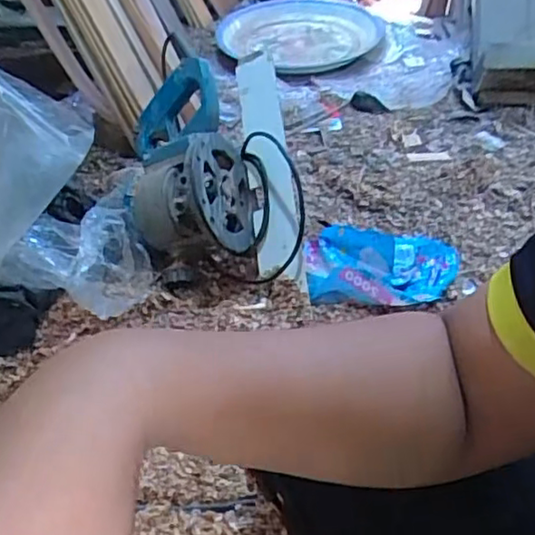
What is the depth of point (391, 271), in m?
0.786
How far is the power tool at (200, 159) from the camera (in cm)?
82.1
